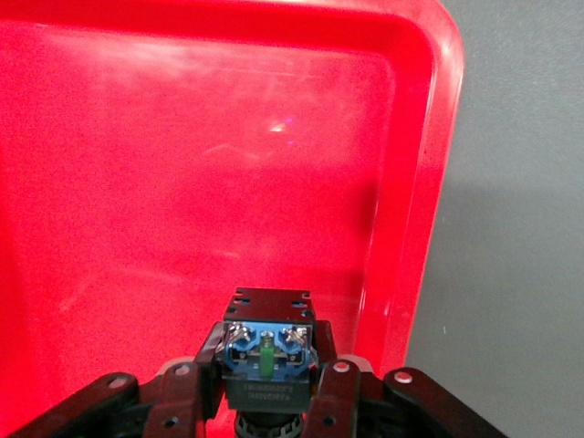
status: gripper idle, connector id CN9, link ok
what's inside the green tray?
the tray is red, and it looks empty
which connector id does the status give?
CN9
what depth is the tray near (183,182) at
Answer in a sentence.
Relative to the camera, the tray near (183,182) sits at a depth of 20.1 cm.
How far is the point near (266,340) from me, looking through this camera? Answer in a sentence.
Relative to the camera, the point near (266,340) sits at a depth of 13.0 cm.
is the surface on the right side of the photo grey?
yes, the surface on the right is grey.
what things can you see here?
a tray, a plain surface and part of a gripper
